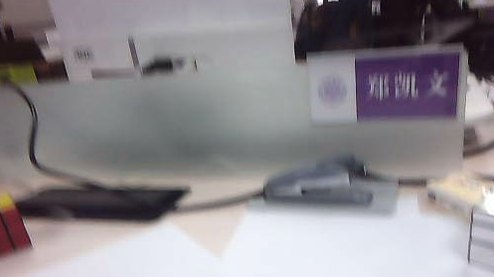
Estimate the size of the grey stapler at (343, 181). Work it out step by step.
Real size: about 15.4 cm
Opposite edges: (276, 175), (397, 186)
Size in pixels = sqrt((397 - 276)^2 + (186 - 175)^2) = 121 px
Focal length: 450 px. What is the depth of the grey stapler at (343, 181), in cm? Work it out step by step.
Distance = focal length * real size / size in pixels = 450 * 15.4 / 121 = 57.3 cm
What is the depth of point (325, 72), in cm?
56.7
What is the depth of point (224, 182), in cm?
67.1
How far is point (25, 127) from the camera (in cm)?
74.3
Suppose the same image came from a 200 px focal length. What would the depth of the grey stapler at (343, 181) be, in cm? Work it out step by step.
Distance = focal length * real size / size in pixels = 200 * 15.4 / 121 = 25.5 cm
